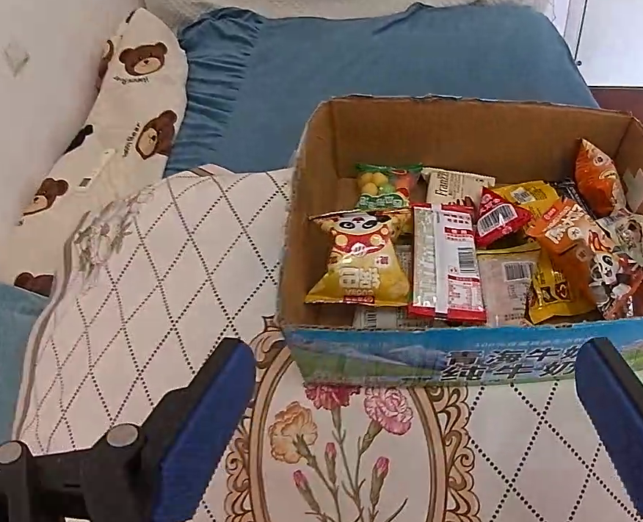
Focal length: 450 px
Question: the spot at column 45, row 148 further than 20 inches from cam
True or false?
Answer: True.

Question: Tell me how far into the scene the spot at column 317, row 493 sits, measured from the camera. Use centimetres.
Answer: 33.4 centimetres.

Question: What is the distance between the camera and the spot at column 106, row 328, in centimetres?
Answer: 45.3 centimetres.

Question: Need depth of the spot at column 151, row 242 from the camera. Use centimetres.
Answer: 49.1 centimetres.

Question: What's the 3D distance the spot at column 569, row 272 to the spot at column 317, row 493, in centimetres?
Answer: 28.2 centimetres.

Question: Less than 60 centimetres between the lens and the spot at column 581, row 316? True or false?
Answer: True.

